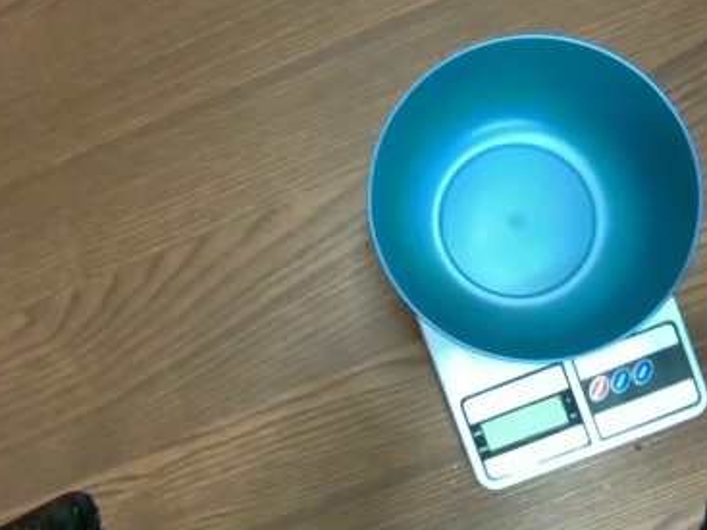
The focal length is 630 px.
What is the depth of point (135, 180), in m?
0.429
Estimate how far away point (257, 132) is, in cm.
42.9
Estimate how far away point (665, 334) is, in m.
0.385
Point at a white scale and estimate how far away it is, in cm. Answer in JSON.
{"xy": [546, 415], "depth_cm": 38.7}
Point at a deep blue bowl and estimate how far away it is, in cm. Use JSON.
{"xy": [536, 180], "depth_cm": 37.9}
